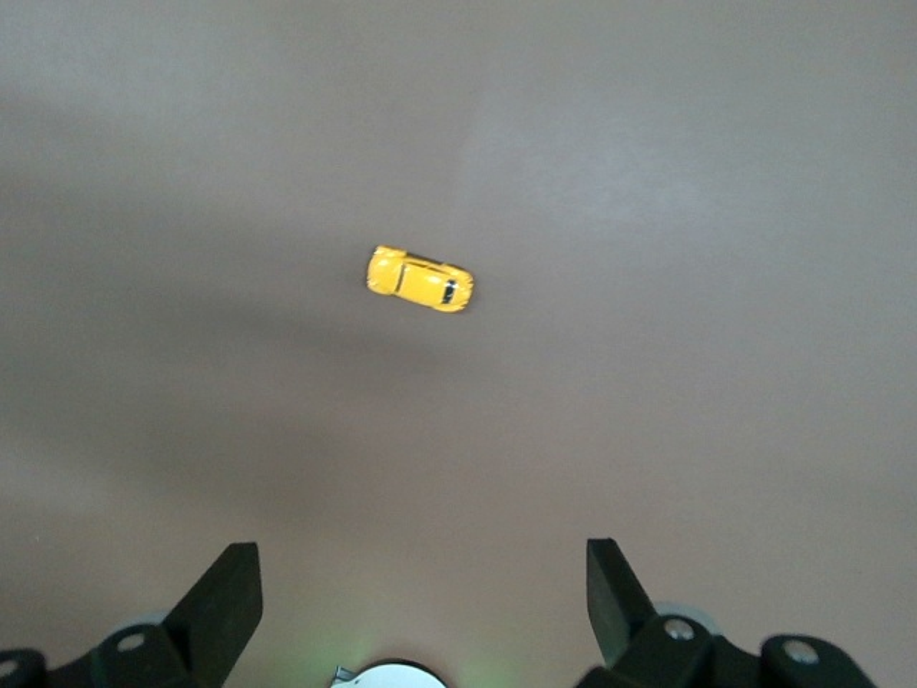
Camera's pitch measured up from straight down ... 15°
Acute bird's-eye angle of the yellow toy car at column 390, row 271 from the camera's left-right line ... 16°
